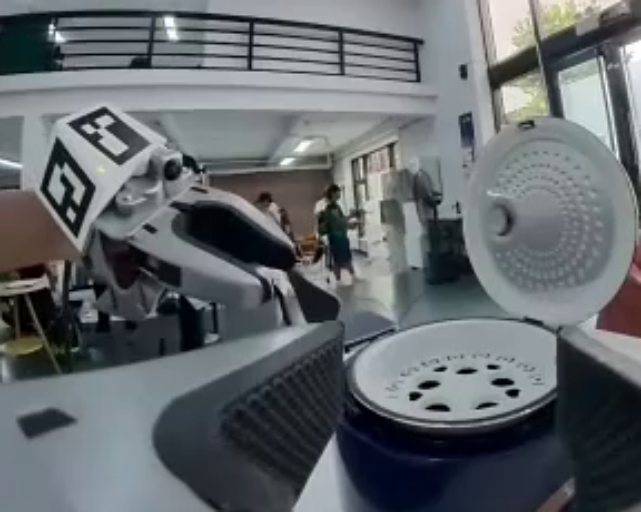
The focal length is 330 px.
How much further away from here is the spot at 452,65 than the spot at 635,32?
about 2.27 m

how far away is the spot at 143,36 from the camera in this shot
about 3.90 m

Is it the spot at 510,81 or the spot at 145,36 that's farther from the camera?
the spot at 145,36

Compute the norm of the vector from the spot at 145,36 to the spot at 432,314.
about 4.86 m

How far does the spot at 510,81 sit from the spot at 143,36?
about 4.84 m

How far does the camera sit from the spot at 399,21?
about 4.39 m

